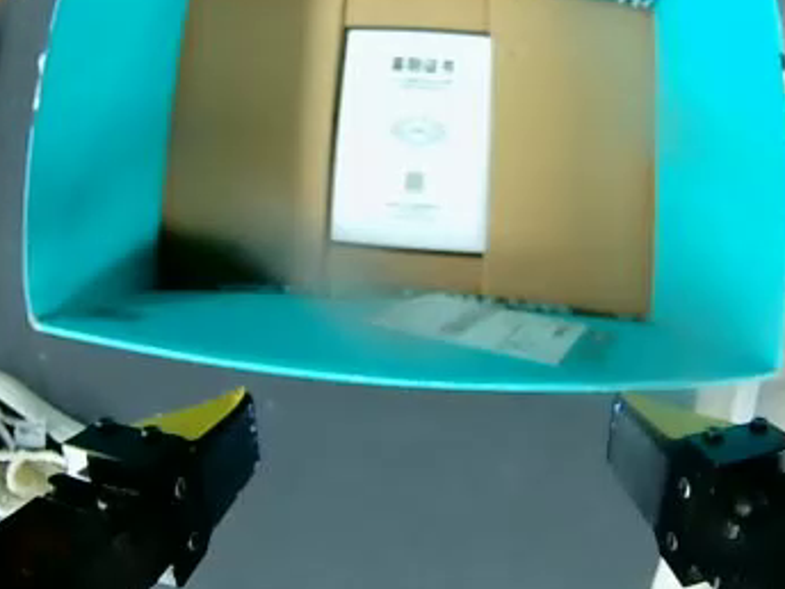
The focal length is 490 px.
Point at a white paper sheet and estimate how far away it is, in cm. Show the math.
Pixel: (416, 138)
Endpoints: (336, 136), (489, 144)
Apparent size = sqrt((489 - 336)**2 + (144 - 136)**2) = 153 px
Physical size ~ 11.1 cm
Depth = focal length * physical size / apparent size = 490 * 11.1 / 153 = 35.5 cm
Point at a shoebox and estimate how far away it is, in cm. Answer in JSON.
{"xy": [393, 343], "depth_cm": 23.5}
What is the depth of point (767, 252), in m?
0.21
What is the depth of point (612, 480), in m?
0.35
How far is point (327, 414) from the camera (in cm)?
35.0
